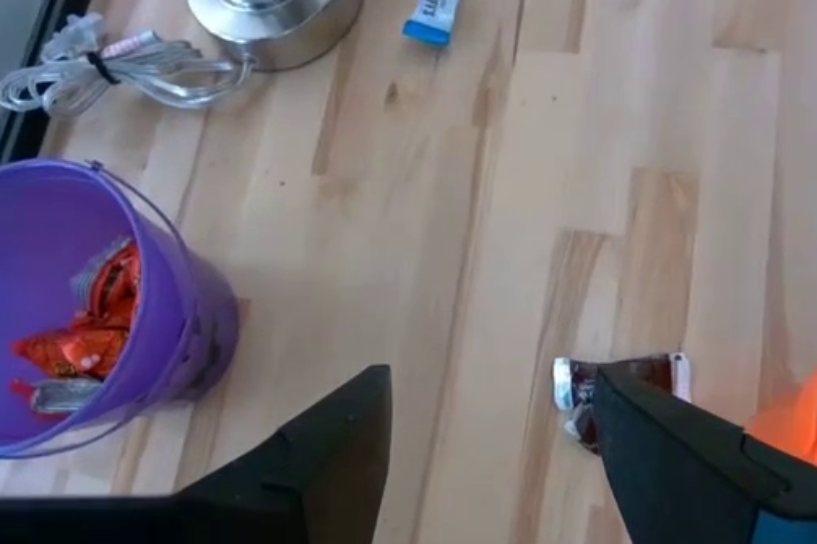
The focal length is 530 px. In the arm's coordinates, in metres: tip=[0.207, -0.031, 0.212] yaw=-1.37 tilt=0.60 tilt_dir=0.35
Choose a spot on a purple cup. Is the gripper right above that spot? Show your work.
Purple cup: at (62, 307)
Spot straight below the gripper: (502, 413)
Error right in the picture ≈ -0.279 m
Error up in the picture ≈ 0.067 m
Picture right, in the arm's axes = (cos(yaw), sin(yaw)) = (cos(-1.37), sin(-1.37)) = (0.199, -0.980)
Picture up, in the arm's axes = (-sin(yaw), cos(yaw)) = (0.980, 0.199)
Move = error right × picture right + error up × picture up = -0.279 × (0.199, -0.980) + 0.067 × (0.980, 0.199) = (0.010, 0.287) m
Target = tip + move = (0.207, -0.031) + (0.010, 0.287) = (0.217, 0.256) m
Distance to move = √(0.010² + 0.287²) = 0.287 m
Lined up (within 0.02 m)? 0.287 ≥ 0.02, so no
